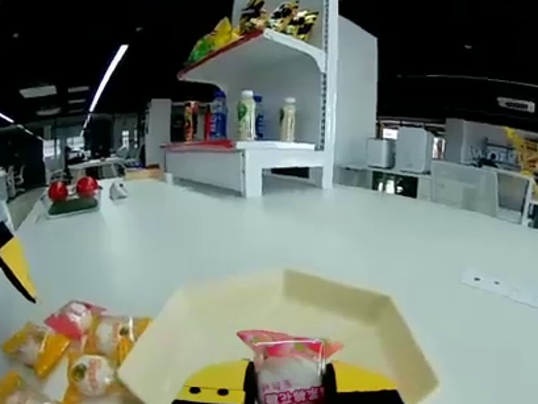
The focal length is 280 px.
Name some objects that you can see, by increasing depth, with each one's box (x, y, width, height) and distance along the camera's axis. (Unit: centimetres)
yellow snack bag: [64, 349, 57, 55], 13.2 cm
yellow snack bag: [84, 315, 67, 52], 17.4 cm
red ball: [47, 182, 21, 21], 56.8 cm
red ball: [76, 176, 23, 21], 62.0 cm
yellow wrapped snack: [212, 17, 26, 33], 87.1 cm
white display shelf: [178, 29, 147, 59], 97.0 cm
white office chair: [483, 168, 51, 56], 146.8 cm
white office chair: [430, 161, 69, 56], 152.8 cm

